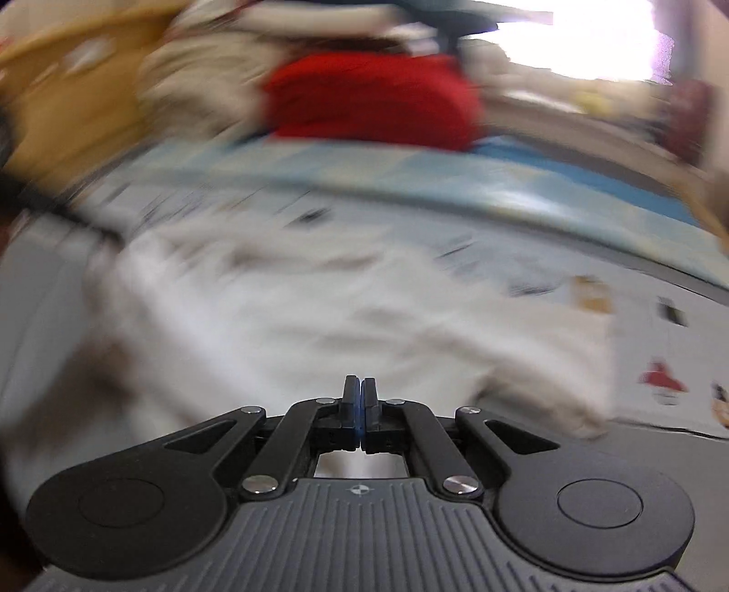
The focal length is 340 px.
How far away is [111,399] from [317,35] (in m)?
0.96

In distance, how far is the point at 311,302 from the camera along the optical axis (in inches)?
14.98

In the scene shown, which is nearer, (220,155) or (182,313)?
(182,313)

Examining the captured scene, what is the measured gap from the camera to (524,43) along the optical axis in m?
1.34

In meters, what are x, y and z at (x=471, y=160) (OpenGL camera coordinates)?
(0.255, 0.342, -0.710)

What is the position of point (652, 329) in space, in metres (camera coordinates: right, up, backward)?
(0.402, -0.030, -0.342)

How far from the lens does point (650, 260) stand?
1.518ft

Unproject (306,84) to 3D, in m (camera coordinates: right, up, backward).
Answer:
(-0.141, 0.561, -0.712)

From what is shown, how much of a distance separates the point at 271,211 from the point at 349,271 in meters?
0.23

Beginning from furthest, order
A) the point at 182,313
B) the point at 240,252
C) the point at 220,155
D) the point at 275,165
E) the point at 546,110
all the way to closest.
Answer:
the point at 546,110 → the point at 220,155 → the point at 275,165 → the point at 240,252 → the point at 182,313

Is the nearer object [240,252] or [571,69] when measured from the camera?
[240,252]

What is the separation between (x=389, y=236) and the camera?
497mm

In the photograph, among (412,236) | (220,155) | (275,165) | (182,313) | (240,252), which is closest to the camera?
(182,313)

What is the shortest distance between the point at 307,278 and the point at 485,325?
21.9cm

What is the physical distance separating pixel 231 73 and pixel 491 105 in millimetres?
890

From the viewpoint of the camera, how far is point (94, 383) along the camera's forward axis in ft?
0.96

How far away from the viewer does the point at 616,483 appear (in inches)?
1.85

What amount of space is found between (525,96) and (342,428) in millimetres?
1330

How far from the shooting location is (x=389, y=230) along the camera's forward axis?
0.51 metres

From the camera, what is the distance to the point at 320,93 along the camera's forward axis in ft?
2.38

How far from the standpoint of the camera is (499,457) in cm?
6.4

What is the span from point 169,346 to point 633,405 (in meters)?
0.48

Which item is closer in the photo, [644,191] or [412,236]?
[412,236]
